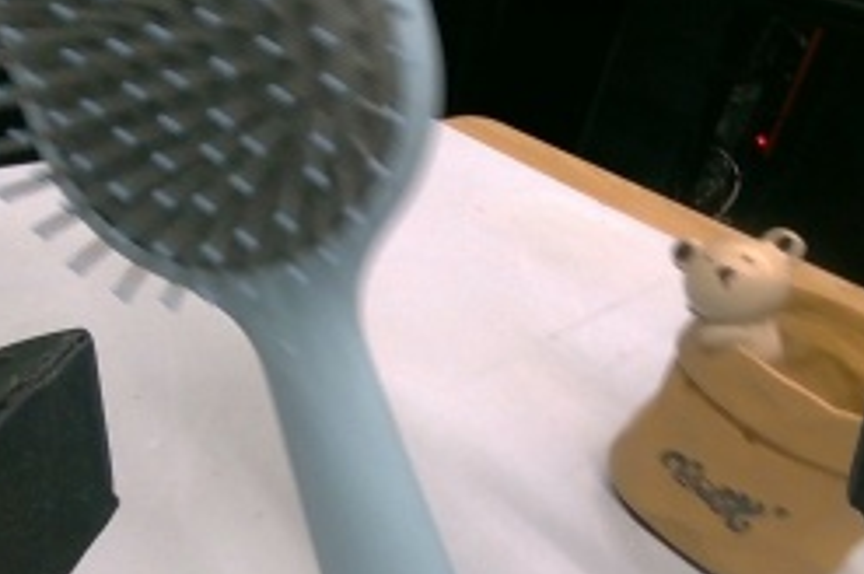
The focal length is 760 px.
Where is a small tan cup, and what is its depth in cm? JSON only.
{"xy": [732, 453], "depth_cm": 22.0}
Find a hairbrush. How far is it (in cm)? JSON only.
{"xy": [208, 47], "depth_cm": 12.2}
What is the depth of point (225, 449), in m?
0.261
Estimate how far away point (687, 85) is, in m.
1.420
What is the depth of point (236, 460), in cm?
25.9
